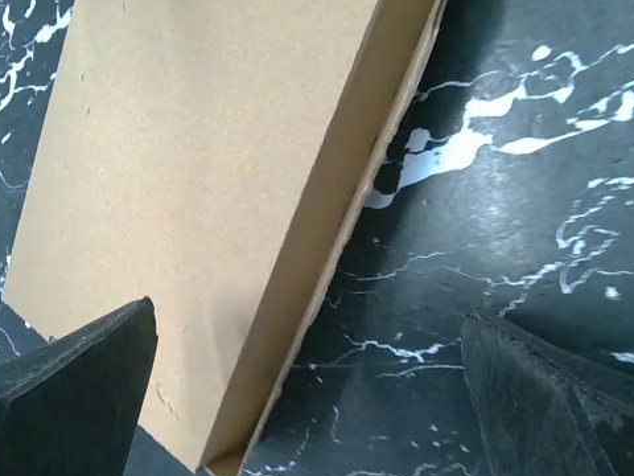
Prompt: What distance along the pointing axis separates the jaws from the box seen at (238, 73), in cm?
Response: About 6.7 cm

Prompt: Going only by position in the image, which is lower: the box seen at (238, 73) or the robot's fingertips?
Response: The robot's fingertips

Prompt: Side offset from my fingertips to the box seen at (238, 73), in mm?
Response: Left by 22 mm

